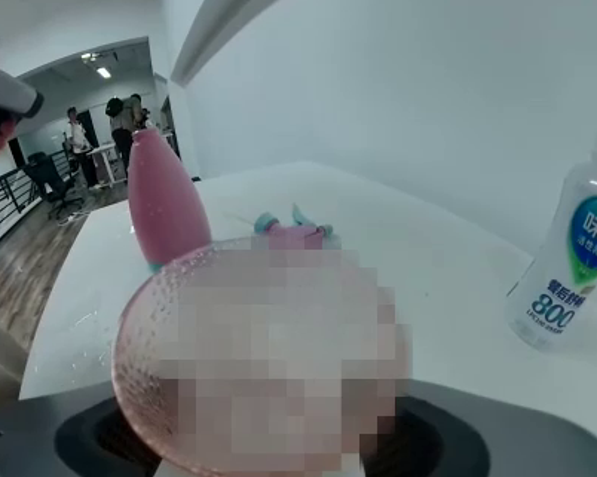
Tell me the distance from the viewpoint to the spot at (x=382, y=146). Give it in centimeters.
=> Around 49.8 centimeters.
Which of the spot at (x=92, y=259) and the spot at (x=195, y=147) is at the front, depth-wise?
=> The spot at (x=92, y=259).
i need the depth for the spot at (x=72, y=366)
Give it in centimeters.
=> Around 11.2 centimeters.
